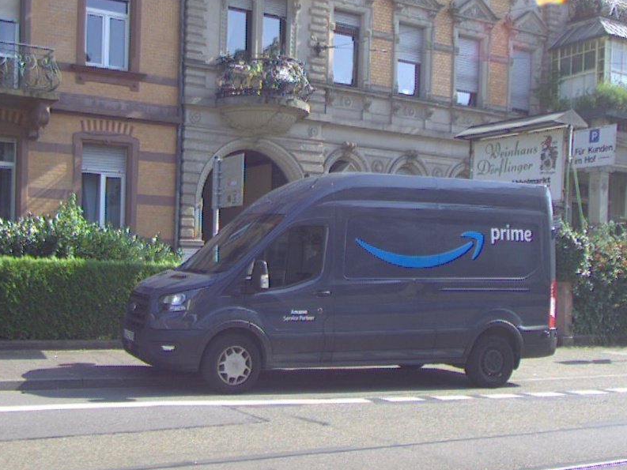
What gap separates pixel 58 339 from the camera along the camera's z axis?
1117 centimetres

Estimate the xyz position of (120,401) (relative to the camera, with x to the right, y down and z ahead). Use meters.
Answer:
(-2.01, 1.67, 7.87)

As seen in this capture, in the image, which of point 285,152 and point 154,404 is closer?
point 154,404

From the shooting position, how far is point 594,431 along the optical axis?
7736 mm

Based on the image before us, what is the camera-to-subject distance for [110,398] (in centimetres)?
785

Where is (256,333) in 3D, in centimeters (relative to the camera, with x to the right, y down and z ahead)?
(-69, 113, 919)

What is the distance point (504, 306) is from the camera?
35.8ft

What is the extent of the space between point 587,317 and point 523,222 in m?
6.94

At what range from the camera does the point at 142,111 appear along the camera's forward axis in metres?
17.7

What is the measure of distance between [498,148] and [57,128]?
32.7 ft

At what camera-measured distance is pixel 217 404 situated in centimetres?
804

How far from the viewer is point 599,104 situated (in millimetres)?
23417

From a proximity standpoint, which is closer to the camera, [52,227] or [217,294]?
[217,294]

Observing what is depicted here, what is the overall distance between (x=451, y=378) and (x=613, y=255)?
7.85 metres

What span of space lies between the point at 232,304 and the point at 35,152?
927cm

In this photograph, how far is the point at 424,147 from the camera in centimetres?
2281

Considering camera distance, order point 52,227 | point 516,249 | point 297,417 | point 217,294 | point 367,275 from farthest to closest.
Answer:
point 52,227, point 516,249, point 367,275, point 217,294, point 297,417

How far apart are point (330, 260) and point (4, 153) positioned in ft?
32.9

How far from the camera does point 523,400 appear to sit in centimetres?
913

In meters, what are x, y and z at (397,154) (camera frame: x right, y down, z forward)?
(2.23, -2.12, 22.24)

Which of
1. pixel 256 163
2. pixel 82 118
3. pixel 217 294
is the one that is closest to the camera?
pixel 217 294

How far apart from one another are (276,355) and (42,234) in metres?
7.55

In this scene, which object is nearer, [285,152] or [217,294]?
[217,294]
